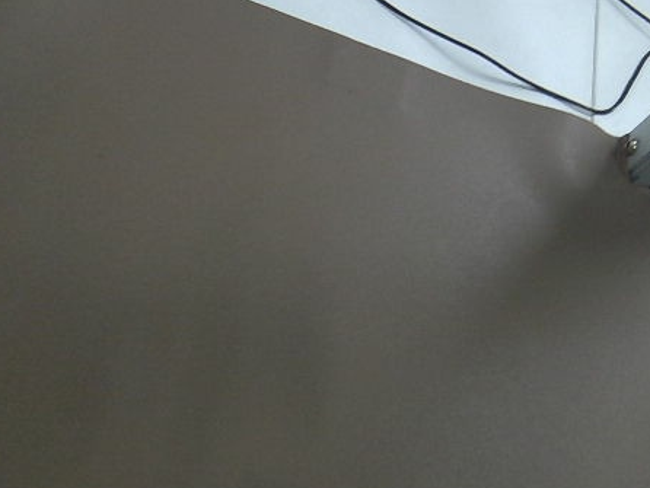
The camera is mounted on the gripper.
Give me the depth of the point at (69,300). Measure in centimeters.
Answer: Seen from the camera, the point at (69,300) lies at a depth of 26.1 centimeters.
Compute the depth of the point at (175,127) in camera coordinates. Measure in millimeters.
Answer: From the viewpoint of this photo, the point at (175,127) is 306 millimeters away.
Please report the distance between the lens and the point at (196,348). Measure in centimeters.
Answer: The point at (196,348) has a depth from the camera of 26.4 centimeters.
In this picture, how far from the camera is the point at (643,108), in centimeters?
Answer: The point at (643,108) sits 54.3 centimeters from the camera.
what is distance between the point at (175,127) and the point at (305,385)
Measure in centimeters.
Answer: From the point at (175,127) to the point at (305,385) it is 12.8 centimeters.
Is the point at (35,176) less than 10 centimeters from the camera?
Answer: no
